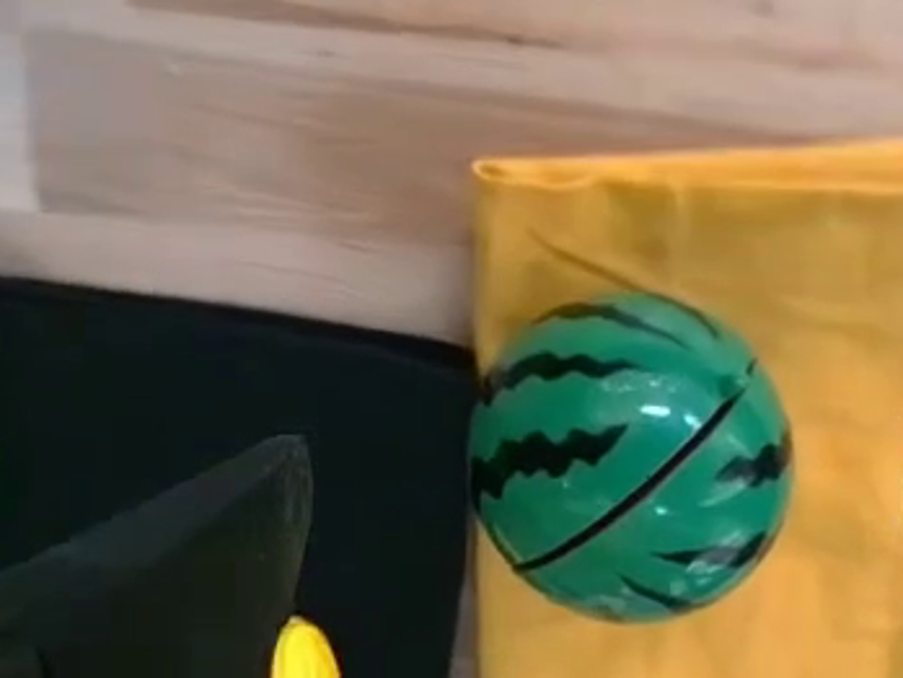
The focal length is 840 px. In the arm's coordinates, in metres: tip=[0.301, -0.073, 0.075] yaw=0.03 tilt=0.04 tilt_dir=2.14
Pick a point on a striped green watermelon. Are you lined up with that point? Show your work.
Striped green watermelon: at (630, 454)
Going straight down, the gripper lands at: (610, 377)
Gap right in the image ≈ 0.004 m
Gap up in the image ≈ -0.010 m
Image right, in the arm's axes = (cos(yaw), sin(yaw)) = (cos(0.03), sin(0.03)) = (1.000, 0.030)
Image up, in the arm's axes = (-sin(yaw), cos(yaw)) = (-0.030, 1.000)
Move = gap right * image right + gap up * image up = 0.004 * (1.000, 0.030) + (-0.010) * (-0.030, 1.000) = (0.004, -0.010) m
Target = tip + move = (0.301, -0.073) + (0.004, -0.010) = (0.305, -0.083) m
Distance to move = sqrt(0.004^2 + (-0.010)^2) = 0.011 m
Lined up (within 0.02 m)? 0.011 < 0.02, so yes
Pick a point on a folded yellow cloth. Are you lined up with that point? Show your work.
Folded yellow cloth: at (837, 298)
Going straight down, the gripper lands at: (610, 377)
Gap right in the image ≈ 0.053 m
Gap up in the image ≈ -0.001 m
Image right, in the arm's axes = (cos(yaw), sin(yaw)) = (cos(0.03), sin(0.03)) = (1.000, 0.030)
Image up, in the arm's axes = (-sin(yaw), cos(yaw)) = (-0.030, 1.000)
Move = gap right * image right + gap up * image up = 0.053 * (1.000, 0.030) + (-0.001) * (-0.030, 1.000) = (0.053, 0.001) m
Target = tip + move = (0.301, -0.073) + (0.053, 0.001) = (0.354, -0.072) m
Distance to move = sqrt(0.053^2 + 0.001^2) = 0.053 m
Lined up (within 0.02 m)? 0.053 >= 0.02, so no
